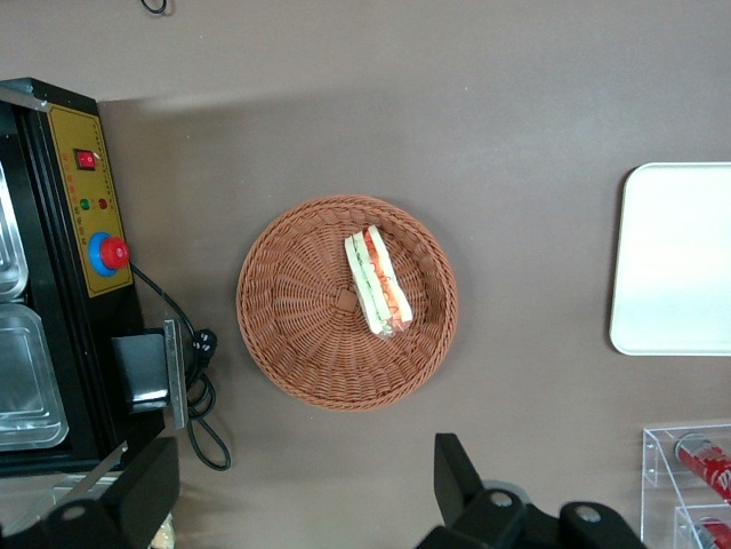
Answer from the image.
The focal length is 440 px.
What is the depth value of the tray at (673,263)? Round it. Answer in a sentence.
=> From the viewpoint of this photo, the tray at (673,263) is 60 cm away.
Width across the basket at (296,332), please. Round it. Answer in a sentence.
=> From the image, the width of the basket at (296,332) is estimated at 29 cm.
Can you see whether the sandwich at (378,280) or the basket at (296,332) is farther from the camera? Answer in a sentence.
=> Between the sandwich at (378,280) and the basket at (296,332), the more distant from the lens is the basket.
